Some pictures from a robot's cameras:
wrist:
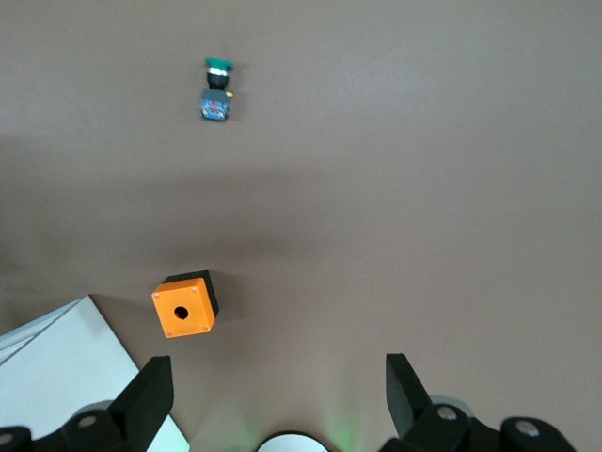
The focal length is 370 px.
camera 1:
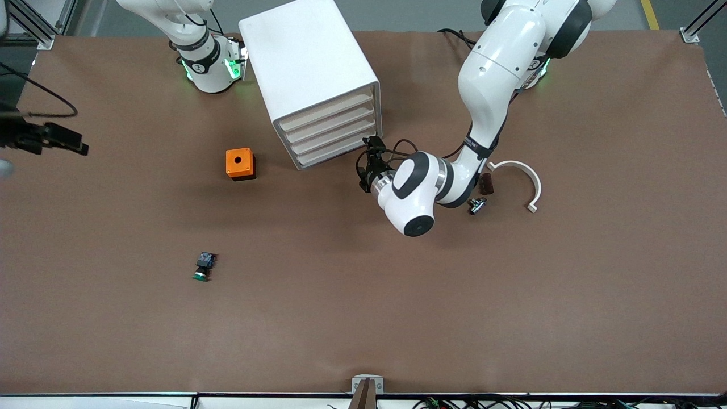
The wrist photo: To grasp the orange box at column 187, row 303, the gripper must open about 9.1 cm.
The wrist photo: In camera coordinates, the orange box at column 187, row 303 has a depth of 54.3 cm.
